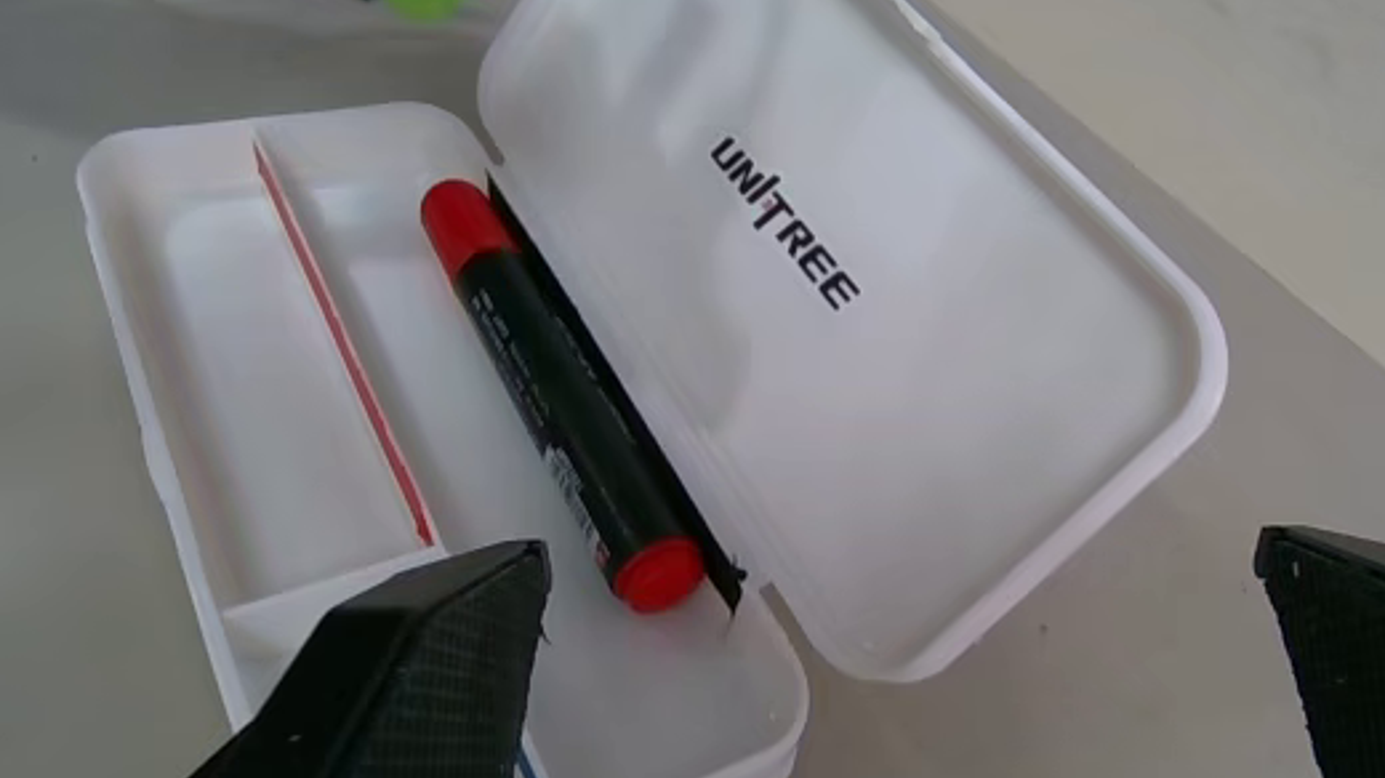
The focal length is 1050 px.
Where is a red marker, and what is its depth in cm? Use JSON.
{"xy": [643, 550], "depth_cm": 18.4}
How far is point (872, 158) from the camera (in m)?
0.19
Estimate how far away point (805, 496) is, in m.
0.19
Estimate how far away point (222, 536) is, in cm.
18.9
